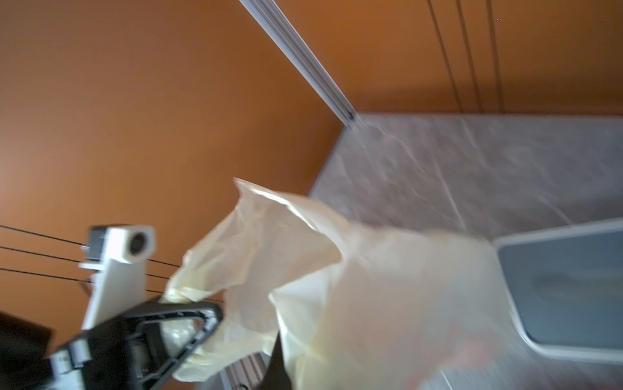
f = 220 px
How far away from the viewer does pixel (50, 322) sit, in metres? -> 0.459
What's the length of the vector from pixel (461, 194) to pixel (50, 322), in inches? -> 34.3
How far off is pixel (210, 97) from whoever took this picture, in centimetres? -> 51.7
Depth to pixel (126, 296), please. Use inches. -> 8.1
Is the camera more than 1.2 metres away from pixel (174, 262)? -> no
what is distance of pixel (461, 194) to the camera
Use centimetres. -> 41.6
